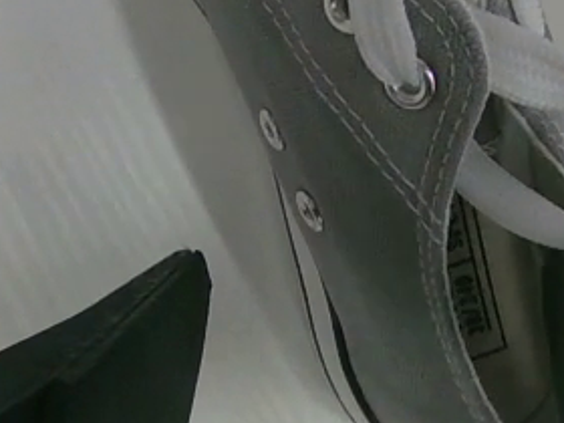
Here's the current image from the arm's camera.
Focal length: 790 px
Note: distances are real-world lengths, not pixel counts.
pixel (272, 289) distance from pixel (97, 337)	9.8 cm
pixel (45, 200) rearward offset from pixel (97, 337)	8.2 cm
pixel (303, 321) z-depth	20.2 cm
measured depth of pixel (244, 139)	19.5 cm
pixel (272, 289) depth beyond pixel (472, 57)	8.3 cm
